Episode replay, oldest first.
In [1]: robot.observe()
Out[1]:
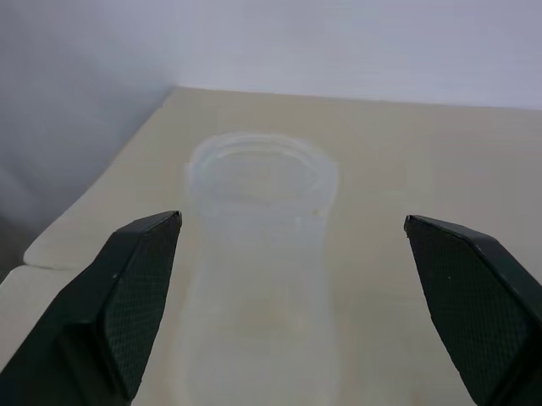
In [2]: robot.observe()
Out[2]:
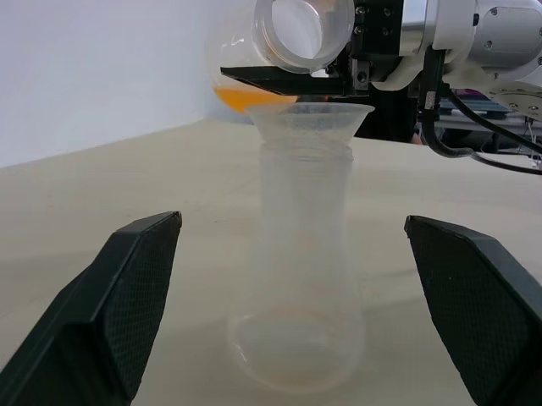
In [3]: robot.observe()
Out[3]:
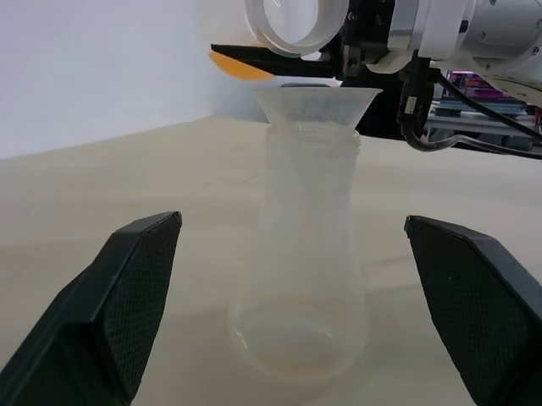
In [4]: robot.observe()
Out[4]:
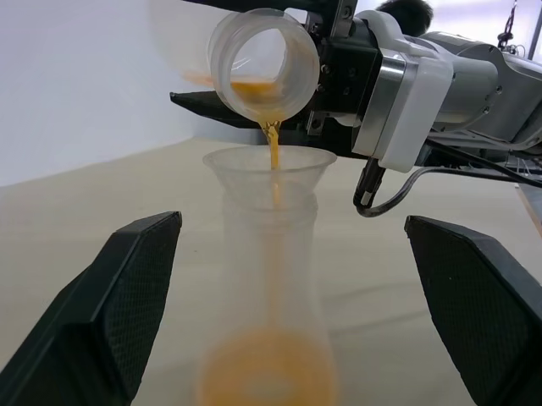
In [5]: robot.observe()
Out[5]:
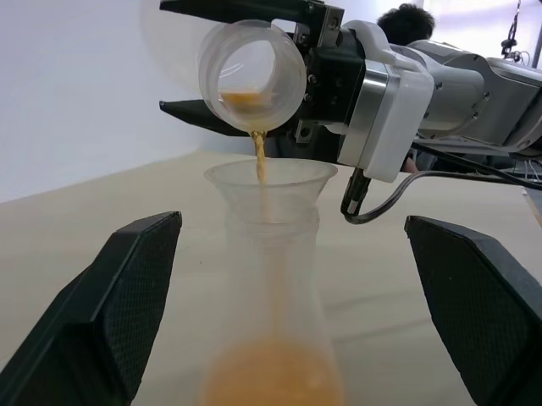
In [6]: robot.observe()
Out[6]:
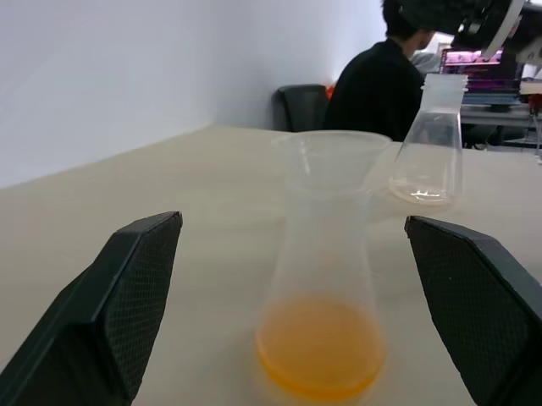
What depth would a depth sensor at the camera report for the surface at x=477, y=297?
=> That's 6.9 cm.
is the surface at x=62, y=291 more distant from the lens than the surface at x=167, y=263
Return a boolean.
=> False
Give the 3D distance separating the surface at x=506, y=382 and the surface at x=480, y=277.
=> They're about 1.9 cm apart.
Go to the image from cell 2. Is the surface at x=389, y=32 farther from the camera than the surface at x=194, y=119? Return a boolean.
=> False
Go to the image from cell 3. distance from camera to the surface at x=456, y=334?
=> 7.5 cm from the camera.
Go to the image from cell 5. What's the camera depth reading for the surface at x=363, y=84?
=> The depth is 14.8 cm.
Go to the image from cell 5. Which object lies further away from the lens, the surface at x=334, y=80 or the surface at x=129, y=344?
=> That's the surface at x=334, y=80.
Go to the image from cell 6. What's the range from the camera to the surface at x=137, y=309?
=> I'd estimate 6.8 cm.
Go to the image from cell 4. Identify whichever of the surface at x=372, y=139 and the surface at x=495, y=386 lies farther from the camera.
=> The surface at x=372, y=139 is the more distant one.
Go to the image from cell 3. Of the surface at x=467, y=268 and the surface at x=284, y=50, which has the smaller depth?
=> The surface at x=467, y=268 is closer to the camera.
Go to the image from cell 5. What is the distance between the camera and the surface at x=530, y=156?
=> About 25.2 cm from the camera.
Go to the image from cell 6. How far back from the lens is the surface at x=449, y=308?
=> About 7.8 cm.
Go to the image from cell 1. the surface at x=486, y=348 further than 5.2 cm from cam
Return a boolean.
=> True
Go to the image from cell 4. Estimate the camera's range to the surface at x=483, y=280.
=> The surface at x=483, y=280 sits about 6.7 cm away.
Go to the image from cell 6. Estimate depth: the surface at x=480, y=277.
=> The camera is 6.8 cm from the surface at x=480, y=277.
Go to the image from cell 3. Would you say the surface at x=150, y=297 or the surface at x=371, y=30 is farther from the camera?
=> The surface at x=371, y=30 is further.
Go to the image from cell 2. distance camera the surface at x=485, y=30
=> That's 19.5 cm.
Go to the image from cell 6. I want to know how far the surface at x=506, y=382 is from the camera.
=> About 6.2 cm.
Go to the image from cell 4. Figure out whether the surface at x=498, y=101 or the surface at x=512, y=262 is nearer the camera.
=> The surface at x=512, y=262 is nearer the lens.
